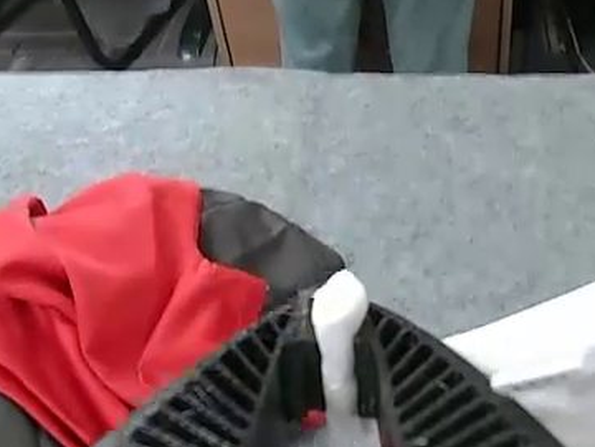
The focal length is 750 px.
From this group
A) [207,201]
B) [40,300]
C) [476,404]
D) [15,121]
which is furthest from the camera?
[15,121]

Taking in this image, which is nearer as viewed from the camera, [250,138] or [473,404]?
[473,404]

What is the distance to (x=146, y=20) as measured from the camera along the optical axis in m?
1.87

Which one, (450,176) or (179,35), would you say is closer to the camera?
(450,176)

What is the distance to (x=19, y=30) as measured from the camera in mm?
1932

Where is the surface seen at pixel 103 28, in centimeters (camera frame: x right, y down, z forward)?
(-47.9, -48.1, 189.1)

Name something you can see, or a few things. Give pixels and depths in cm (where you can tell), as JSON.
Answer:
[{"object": "red shirt", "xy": [99, 292], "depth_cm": 38.0}, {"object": "pinched white cloth", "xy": [337, 341]}]

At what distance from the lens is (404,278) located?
0.46 meters

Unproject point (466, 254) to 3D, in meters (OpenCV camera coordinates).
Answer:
(0.106, 0.019, 0.464)

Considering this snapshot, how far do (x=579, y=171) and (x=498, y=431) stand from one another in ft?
1.45

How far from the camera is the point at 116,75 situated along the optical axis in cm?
62.5

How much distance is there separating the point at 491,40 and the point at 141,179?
1032 mm

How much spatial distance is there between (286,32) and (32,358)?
88.4 centimetres

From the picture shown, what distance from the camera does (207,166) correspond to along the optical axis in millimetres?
541

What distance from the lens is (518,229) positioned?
47.3 cm

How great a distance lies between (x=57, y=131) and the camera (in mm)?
585

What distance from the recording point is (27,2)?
1965 mm
